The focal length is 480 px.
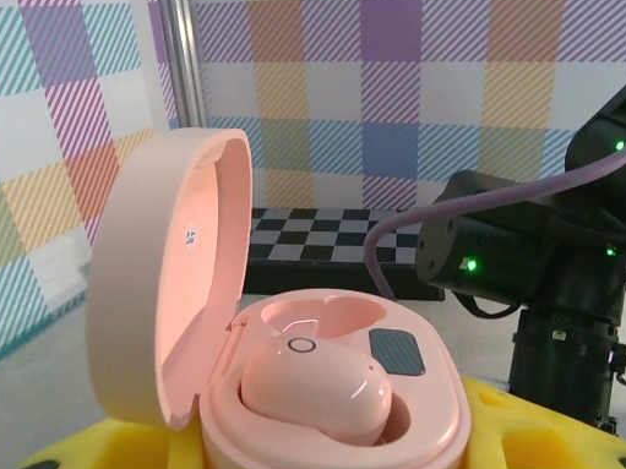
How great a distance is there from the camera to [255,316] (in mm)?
93

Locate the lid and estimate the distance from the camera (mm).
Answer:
[156, 274], 54 mm

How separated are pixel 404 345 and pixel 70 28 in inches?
26.26

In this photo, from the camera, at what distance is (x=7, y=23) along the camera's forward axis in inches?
20.81

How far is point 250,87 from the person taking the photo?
30.67 inches

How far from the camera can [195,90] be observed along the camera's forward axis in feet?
2.609

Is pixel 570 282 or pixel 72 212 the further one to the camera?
pixel 72 212

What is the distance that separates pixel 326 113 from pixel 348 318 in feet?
2.234

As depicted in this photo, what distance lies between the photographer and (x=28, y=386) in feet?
1.597

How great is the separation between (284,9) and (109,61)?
10.21 inches

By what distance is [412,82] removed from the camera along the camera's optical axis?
26.85 inches

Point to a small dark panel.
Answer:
(396, 353)

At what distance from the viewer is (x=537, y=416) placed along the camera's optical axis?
7.0cm

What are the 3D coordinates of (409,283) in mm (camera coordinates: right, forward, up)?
(116, 573, -59)

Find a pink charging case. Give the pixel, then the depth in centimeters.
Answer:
[433,430], 6.1 centimeters

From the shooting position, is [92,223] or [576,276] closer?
[576,276]

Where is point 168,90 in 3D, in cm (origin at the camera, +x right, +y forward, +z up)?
(-23.5, 78.8, 23.6)

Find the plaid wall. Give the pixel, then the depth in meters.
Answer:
(436, 54), 0.654 meters

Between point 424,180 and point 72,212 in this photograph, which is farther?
point 424,180

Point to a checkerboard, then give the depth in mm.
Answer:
(315, 233), 666 mm

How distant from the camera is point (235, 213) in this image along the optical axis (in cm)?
9.8

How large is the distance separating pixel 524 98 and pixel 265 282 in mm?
424

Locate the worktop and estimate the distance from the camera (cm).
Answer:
[33, 378], 49.7 cm
